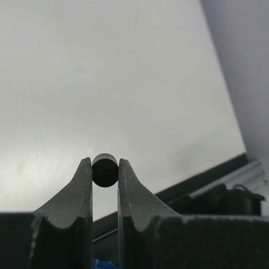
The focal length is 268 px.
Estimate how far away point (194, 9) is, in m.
0.764
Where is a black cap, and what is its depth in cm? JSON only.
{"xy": [103, 169], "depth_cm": 13.5}
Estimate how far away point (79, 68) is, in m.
0.537
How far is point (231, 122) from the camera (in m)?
0.762
